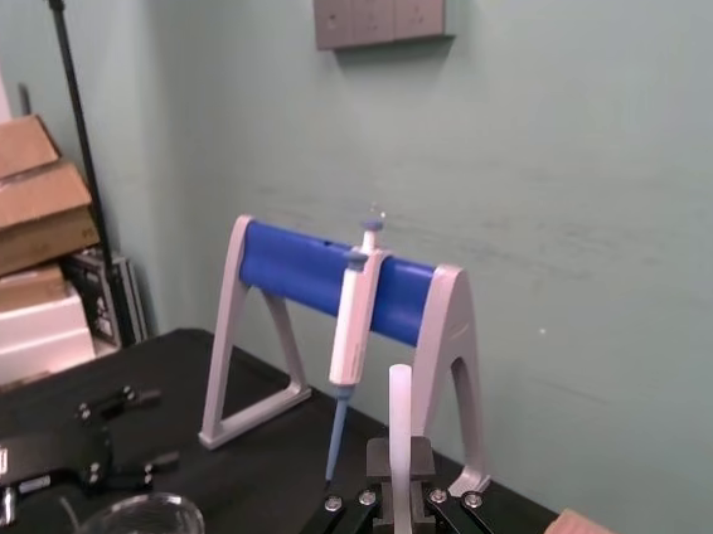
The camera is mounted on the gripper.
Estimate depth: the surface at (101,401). 47.8 cm
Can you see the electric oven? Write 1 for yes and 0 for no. 0
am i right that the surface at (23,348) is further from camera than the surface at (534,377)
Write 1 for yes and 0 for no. 1
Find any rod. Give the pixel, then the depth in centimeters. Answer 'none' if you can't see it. (401,404), 15.5 cm
